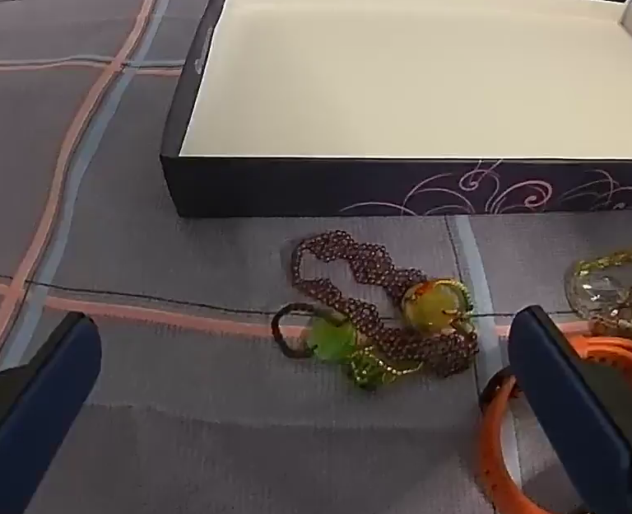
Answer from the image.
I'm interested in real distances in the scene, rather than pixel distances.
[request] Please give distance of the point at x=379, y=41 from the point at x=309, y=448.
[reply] 22.5 centimeters
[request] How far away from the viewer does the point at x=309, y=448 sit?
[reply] 14.3 centimeters
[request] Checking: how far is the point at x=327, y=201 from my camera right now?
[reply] 18.9 centimeters
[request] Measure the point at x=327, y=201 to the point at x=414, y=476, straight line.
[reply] 10.3 centimeters
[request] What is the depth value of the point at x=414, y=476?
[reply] 13.8 centimeters
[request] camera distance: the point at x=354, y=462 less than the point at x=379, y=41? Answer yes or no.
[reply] yes
